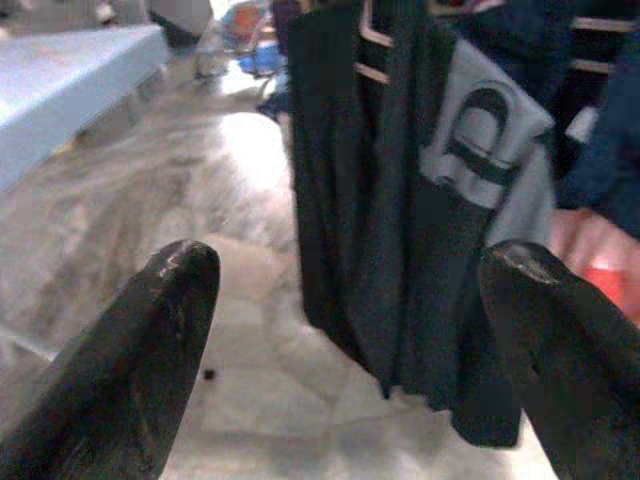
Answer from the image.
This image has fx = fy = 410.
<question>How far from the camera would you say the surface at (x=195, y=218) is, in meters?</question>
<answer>1.314 meters</answer>
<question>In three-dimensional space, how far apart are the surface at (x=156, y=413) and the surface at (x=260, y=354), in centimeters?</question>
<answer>90.3 centimeters</answer>
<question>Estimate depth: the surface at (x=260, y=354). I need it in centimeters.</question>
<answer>93.3 centimeters</answer>
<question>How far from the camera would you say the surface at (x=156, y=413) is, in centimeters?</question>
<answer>6.9 centimeters</answer>
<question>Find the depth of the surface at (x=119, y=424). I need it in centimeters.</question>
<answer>6.0 centimeters</answer>
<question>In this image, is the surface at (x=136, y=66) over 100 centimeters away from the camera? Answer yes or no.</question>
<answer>no</answer>
